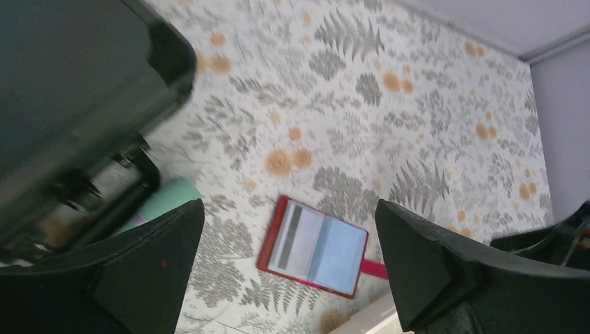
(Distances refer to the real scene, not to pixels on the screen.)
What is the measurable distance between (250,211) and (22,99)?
25.2 cm

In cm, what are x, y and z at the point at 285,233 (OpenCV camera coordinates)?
(-1.2, 9.0, 40.4)

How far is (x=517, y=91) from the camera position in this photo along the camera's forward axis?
2.481 ft

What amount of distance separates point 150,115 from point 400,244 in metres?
0.275

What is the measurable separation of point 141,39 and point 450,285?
301 millimetres

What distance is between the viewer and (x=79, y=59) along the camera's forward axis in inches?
9.66

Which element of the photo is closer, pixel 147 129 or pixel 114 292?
pixel 114 292

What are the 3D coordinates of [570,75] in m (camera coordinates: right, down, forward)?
(0.690, -0.230, 0.744)

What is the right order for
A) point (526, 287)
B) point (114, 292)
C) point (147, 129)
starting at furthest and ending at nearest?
point (147, 129) > point (114, 292) > point (526, 287)

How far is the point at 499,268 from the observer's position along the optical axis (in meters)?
0.064

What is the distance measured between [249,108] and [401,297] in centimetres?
35.5

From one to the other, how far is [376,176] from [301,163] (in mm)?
140

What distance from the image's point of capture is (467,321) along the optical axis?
2.84 inches

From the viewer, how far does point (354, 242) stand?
44.7cm

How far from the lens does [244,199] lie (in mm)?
398

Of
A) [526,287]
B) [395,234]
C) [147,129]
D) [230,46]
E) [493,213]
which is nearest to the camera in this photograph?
[526,287]

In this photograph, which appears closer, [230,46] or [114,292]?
[114,292]

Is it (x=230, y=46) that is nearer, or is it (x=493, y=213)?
(x=230, y=46)

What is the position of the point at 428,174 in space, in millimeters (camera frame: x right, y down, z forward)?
(249, 14, 557)

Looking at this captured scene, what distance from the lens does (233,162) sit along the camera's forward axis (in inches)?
15.81

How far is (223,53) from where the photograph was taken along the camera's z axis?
42.7 cm

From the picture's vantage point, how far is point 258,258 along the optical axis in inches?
15.39

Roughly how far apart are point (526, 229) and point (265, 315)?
623mm
